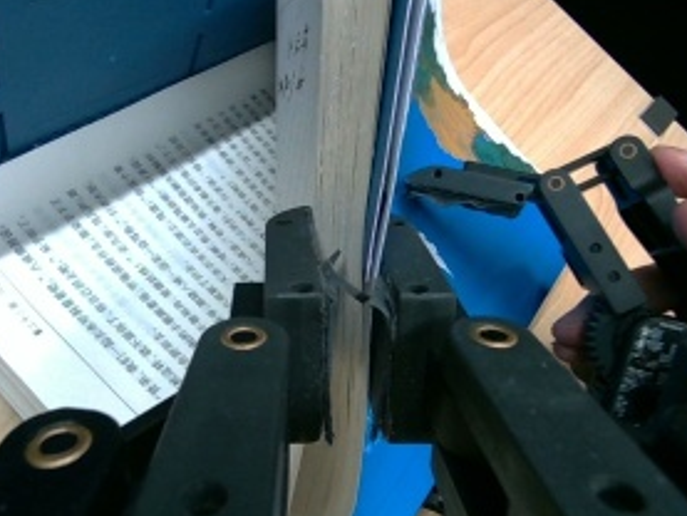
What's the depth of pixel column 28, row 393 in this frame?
15.0 centimeters
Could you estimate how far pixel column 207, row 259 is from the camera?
19.4 centimeters
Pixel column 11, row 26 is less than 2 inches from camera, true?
Nope
